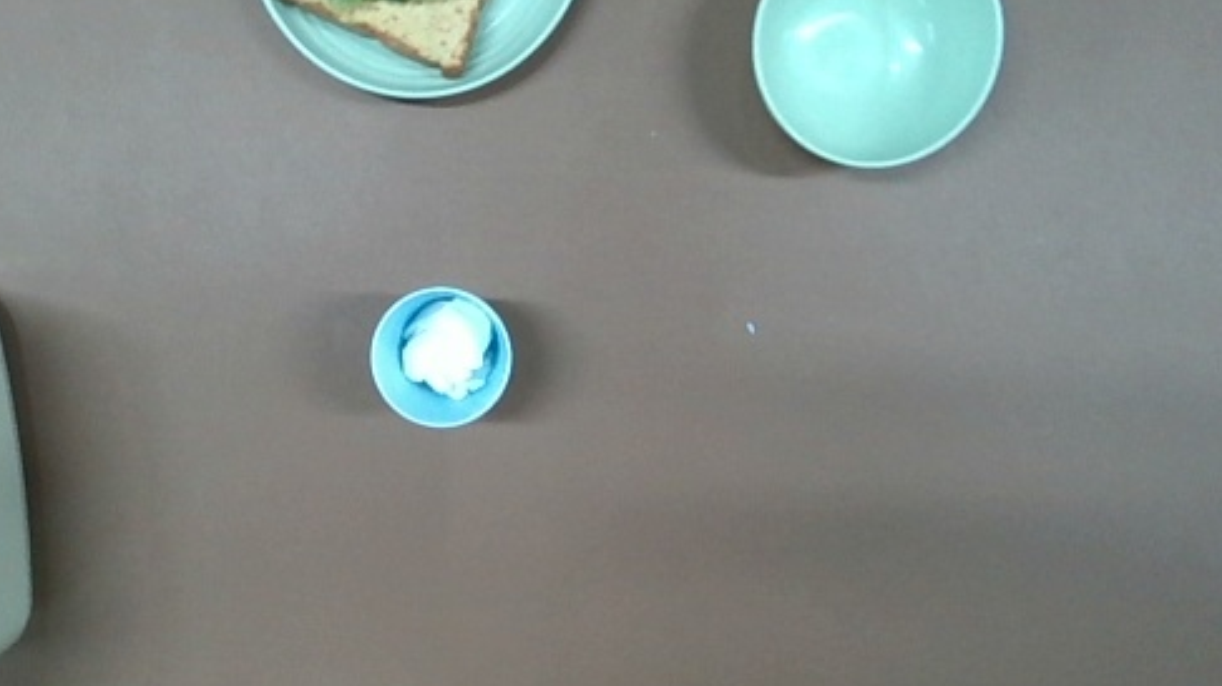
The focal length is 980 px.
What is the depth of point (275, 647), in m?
0.649
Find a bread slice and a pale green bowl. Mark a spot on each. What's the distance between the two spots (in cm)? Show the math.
Bread slice: pixel (436, 33), depth: about 56.3 cm
Pale green bowl: pixel (876, 38), depth: about 56.6 cm
Gap in the image plane: about 25.7 cm
Depth gap = 56.6 - 56.3 = 0.3 cm
Straight-line distance = sqrt(gap in the image plane^2 + depth gap^2) = sqrt(25.7^2 + 0.3^2) = 25.7 cm
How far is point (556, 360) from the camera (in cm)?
61.5
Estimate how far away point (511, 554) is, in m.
0.634
